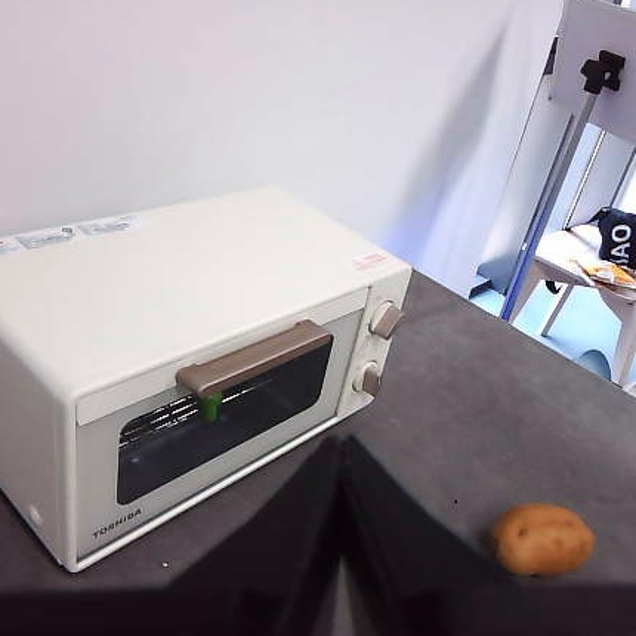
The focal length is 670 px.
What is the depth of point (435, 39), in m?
1.163
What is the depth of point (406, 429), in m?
0.765
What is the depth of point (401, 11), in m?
1.060
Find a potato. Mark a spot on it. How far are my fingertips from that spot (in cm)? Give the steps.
Where the fingertips would meet: at (345, 484), depth ≈ 12.3 cm
Potato: at (543, 537), depth ≈ 59.9 cm
Ahead = object depth − fingertip depth = 59.9 − 12.3 = 47.6 cm
Right of the fingertips ≈ 18.0 cm
Down from the fingertips ≈ 16.1 cm
Straight-line distance = √(ahead² + right² + down²) = √(47.6² + 18.0² + 16.1²) = 53.4 cm
